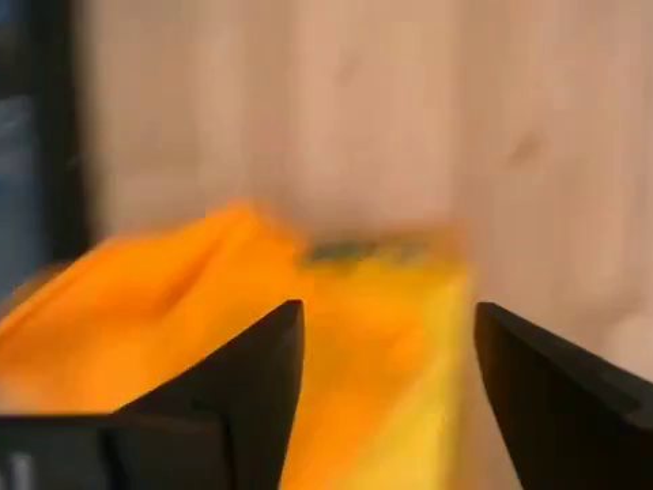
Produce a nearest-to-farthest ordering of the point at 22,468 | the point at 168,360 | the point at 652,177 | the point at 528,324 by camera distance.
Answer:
the point at 22,468 < the point at 528,324 < the point at 168,360 < the point at 652,177

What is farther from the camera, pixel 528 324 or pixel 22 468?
pixel 528 324

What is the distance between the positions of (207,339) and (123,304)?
3.2cm

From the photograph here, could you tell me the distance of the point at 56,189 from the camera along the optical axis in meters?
0.220

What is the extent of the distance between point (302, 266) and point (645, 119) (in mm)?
273

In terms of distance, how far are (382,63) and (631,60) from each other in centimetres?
17.8

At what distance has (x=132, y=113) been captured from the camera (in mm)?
224

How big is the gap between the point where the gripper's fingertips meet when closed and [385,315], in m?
0.071

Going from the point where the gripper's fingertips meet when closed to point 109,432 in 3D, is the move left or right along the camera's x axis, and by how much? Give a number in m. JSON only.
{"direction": "left", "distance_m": 0.038}

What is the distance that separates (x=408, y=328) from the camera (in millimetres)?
179

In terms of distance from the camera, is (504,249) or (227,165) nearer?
(227,165)

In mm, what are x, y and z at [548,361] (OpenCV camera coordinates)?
(37, 19, 71)

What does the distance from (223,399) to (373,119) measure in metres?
0.212

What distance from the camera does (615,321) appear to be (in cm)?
30.9

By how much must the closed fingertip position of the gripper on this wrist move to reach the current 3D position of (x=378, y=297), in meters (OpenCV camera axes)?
(0.002, 0.003, 0.073)

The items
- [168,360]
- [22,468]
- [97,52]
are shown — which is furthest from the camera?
[97,52]

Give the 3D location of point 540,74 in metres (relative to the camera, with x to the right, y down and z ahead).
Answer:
(0.134, -0.107, 0.267)

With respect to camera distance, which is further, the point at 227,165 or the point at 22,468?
the point at 227,165

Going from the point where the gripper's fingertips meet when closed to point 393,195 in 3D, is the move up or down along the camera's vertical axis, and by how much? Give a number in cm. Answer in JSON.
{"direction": "up", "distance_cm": 4.8}

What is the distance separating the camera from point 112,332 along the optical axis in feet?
0.518

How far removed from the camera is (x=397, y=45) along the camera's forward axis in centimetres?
24.6

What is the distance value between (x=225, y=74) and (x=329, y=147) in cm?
6.5

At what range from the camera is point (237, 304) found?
0.163 metres

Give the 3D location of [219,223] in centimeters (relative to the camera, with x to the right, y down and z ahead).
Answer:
(-4.0, -0.8, 17.1)

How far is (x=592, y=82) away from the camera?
27.6 centimetres

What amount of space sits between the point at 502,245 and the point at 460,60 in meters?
0.117

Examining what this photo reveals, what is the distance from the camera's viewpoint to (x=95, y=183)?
0.226 m
